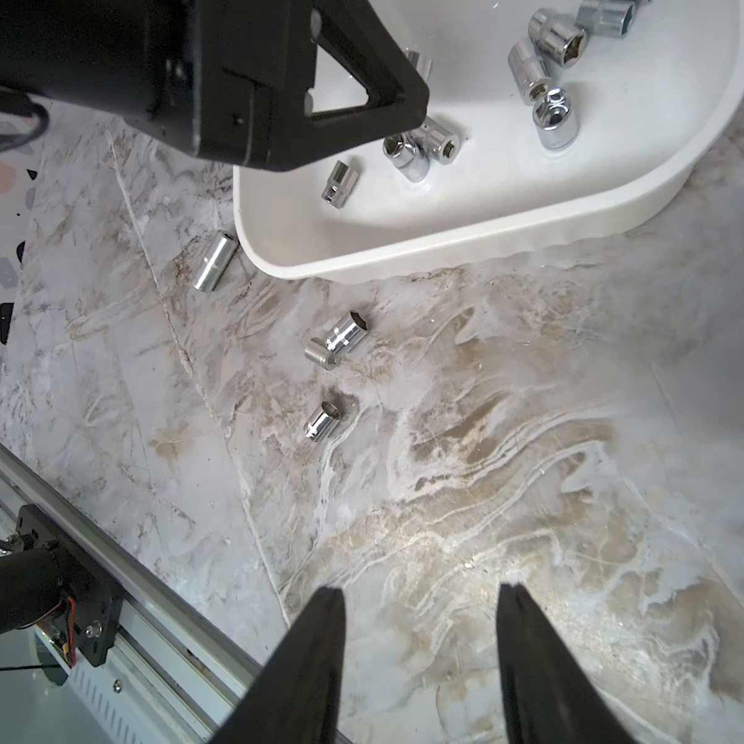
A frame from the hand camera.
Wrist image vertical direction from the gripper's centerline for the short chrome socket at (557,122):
Up.
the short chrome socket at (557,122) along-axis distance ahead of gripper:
175 millimeters.
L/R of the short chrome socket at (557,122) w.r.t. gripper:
Right.
